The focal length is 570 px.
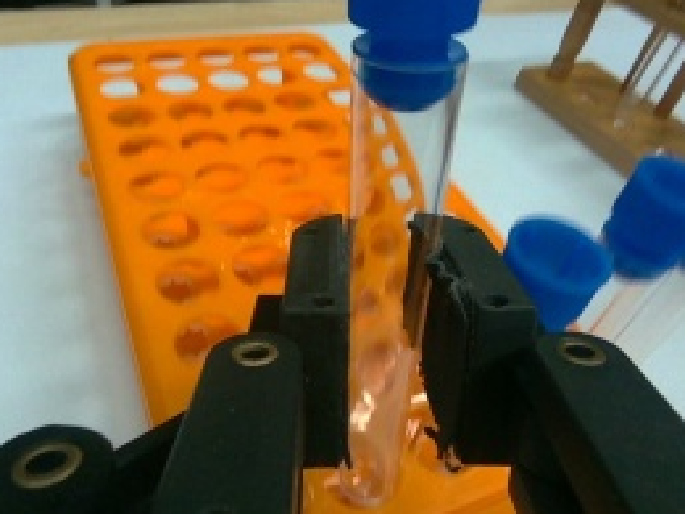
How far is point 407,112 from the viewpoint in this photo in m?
0.07

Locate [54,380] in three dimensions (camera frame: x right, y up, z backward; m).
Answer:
(-0.096, -0.041, -0.187)

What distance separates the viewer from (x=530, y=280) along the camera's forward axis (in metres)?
0.08

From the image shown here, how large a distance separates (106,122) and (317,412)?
173 mm

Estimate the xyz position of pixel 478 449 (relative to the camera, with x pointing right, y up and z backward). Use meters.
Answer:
(0.019, -0.027, -0.081)

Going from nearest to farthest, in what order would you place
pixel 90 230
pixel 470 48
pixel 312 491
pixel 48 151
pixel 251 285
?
pixel 312 491, pixel 251 285, pixel 90 230, pixel 48 151, pixel 470 48

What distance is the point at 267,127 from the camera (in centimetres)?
22.9

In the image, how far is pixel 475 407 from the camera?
0.08 meters

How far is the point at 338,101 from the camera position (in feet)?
0.83

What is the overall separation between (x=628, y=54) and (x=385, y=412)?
1.581 feet

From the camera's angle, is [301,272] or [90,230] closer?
[301,272]

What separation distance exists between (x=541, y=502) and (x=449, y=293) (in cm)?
2.8

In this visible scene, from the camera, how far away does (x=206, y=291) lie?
0.16 meters

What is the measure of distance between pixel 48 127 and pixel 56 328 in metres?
0.13

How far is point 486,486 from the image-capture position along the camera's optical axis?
5.23 inches

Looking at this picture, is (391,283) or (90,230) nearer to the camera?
(391,283)

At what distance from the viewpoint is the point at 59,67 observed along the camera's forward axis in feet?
1.07

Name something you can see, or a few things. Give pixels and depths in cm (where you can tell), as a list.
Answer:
- orange rack [206, 180]: 20.0 cm
- clear test tube [404, 151]
